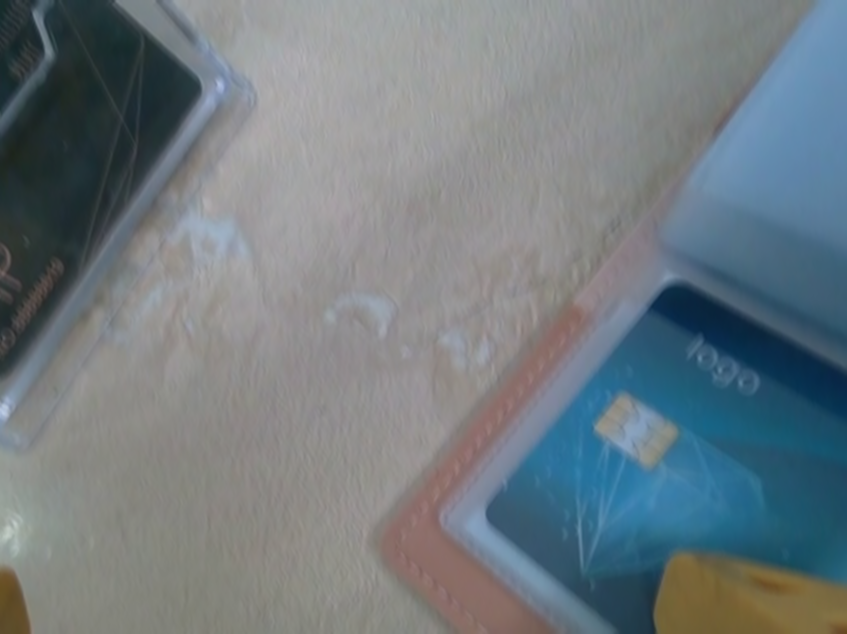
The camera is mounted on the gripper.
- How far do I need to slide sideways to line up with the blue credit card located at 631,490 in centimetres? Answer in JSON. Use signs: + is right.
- {"right_cm": 4.7}
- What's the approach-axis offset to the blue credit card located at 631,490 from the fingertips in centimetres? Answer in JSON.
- {"result_cm": 1.3}
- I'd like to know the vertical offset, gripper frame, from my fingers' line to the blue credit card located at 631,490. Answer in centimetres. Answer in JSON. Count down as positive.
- {"down_cm": -0.8}
